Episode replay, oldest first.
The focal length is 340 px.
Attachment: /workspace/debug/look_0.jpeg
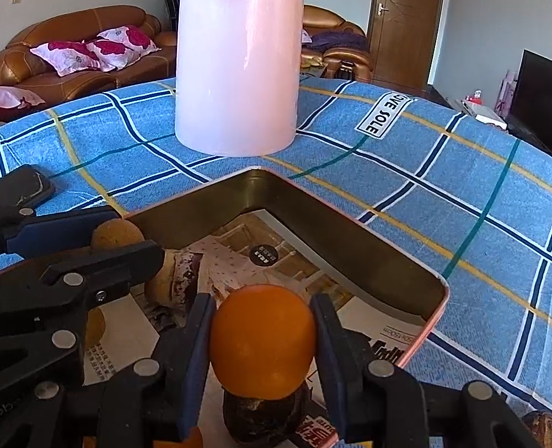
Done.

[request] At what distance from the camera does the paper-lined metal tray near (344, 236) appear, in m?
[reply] Around 0.197 m.
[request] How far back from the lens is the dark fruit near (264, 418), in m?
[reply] Approximately 0.115 m.
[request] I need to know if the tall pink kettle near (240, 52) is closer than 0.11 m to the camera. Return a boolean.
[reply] false
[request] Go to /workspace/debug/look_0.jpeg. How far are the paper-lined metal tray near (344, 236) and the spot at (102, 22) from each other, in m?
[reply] My estimate is 3.126 m.
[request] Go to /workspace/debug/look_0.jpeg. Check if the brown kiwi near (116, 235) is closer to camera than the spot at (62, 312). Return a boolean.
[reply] false
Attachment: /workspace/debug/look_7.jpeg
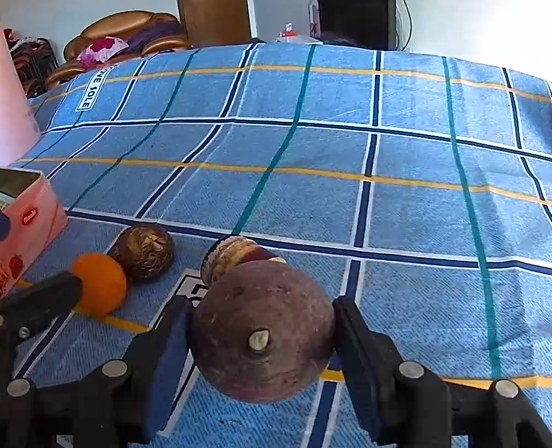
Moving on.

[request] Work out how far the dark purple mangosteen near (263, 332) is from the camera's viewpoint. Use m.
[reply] The depth is 0.089 m.
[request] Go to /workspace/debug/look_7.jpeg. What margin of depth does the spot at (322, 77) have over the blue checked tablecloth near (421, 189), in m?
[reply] 0.104 m, approximately.
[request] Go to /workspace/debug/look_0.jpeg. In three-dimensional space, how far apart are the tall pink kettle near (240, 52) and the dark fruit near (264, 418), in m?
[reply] 0.283 m
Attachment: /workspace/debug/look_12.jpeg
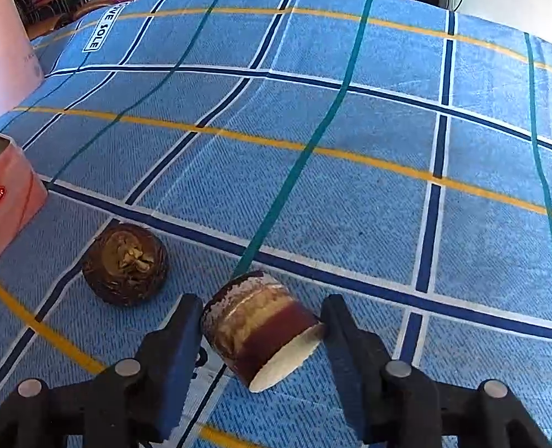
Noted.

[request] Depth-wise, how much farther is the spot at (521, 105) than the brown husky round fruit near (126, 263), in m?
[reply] 0.078 m, approximately.
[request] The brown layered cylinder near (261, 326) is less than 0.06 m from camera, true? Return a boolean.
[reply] false
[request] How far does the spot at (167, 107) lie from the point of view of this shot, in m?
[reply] Somewhere near 0.245 m.
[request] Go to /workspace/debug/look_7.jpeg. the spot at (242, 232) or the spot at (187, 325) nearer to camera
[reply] The spot at (187, 325) is in front.
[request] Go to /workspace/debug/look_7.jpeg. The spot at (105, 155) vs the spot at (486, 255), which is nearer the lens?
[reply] The spot at (486, 255) is nearer the lens.
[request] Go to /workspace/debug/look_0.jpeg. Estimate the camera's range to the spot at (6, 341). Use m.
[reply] I'd say 0.065 m.
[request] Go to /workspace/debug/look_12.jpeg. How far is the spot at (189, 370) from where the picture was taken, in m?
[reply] It's roughly 0.092 m from the lens.
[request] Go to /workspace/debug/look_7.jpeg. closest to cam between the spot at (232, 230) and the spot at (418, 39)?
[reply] Closer: the spot at (232, 230)
